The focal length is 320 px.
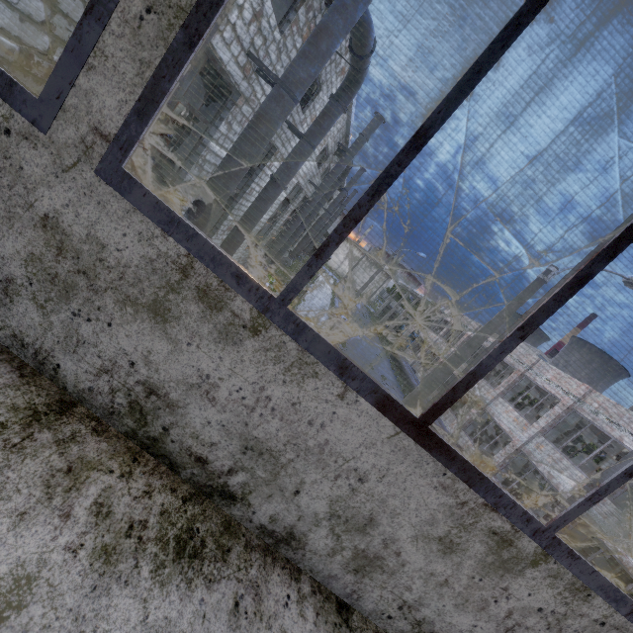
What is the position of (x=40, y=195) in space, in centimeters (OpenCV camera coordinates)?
(-98, -43, 113)

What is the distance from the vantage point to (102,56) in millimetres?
1013

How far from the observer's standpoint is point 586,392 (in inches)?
661

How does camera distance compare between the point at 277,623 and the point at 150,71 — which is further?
the point at 277,623

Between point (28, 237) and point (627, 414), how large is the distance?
21043mm

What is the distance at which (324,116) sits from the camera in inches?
410

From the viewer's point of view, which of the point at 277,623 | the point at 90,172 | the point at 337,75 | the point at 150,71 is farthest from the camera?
the point at 337,75

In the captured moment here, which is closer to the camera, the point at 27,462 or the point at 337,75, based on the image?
the point at 27,462

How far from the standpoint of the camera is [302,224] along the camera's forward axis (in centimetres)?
2430

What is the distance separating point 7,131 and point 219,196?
22.3 ft

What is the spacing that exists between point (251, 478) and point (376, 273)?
2979 cm

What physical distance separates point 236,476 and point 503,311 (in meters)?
8.80

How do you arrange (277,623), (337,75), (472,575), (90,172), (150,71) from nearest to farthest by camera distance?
(150,71) < (90,172) < (277,623) < (472,575) < (337,75)

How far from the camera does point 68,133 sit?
42.2 inches

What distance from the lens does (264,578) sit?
1271 mm

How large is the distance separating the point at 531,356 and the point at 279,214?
64.6ft

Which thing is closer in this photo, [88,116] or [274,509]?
[88,116]

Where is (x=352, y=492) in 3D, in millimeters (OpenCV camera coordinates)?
(150, 728, 1312)

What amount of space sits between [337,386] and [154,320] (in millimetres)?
740

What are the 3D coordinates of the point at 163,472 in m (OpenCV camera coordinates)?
(-0.64, 0.65, 1.32)

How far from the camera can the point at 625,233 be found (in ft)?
3.36

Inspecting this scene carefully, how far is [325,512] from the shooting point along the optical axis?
4.41 feet

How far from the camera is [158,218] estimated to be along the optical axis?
1.12 m
